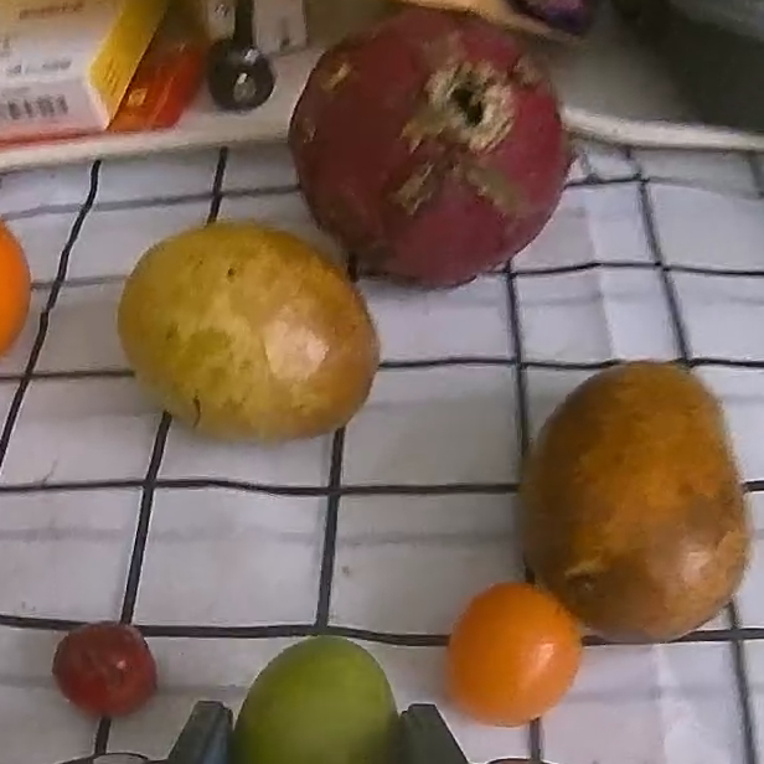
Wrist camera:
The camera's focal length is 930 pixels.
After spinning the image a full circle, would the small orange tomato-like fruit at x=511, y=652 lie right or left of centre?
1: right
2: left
1: right
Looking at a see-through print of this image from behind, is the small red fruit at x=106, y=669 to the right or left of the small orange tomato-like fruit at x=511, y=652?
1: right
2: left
1: right
